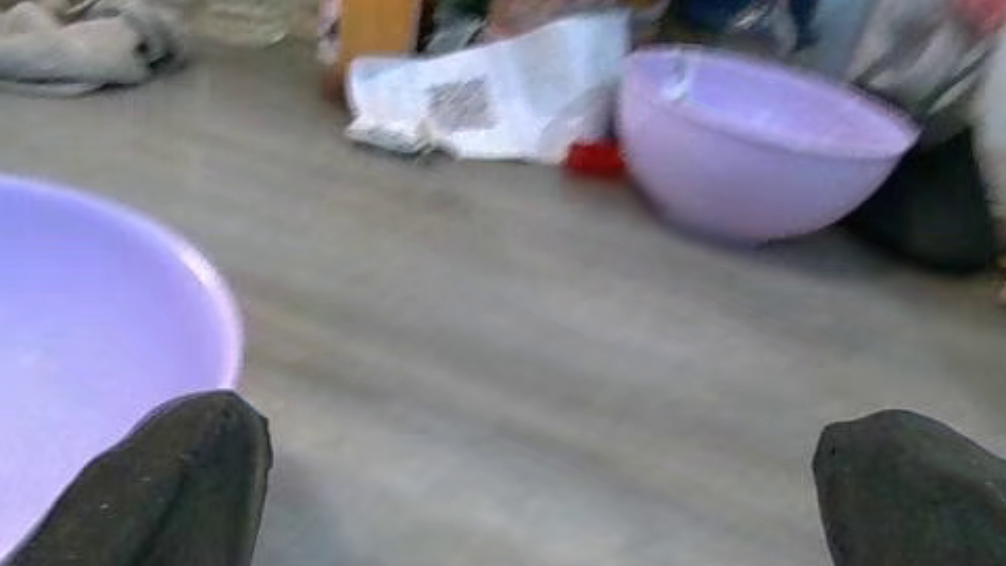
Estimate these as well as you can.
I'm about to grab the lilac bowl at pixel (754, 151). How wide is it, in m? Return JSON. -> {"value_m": 0.121}
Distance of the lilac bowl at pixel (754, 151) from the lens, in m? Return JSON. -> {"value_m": 0.360}
